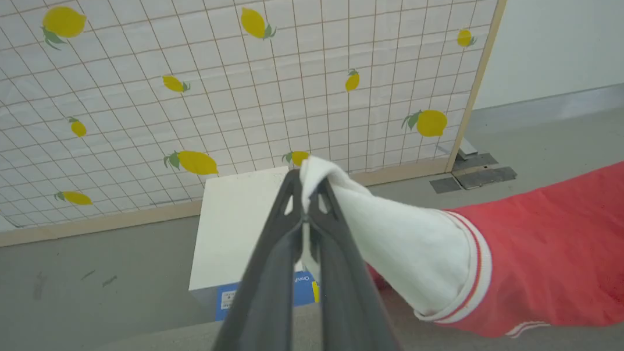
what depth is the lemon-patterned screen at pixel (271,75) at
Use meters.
About 0.565 meters.
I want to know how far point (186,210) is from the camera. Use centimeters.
About 81.3 centimeters.
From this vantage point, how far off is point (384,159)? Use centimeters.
79.9 centimeters, roughly.
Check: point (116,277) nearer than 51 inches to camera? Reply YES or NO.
YES.
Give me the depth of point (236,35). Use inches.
Roughly 19.5 inches.
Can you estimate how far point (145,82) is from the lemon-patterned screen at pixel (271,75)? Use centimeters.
approx 24.9 centimeters
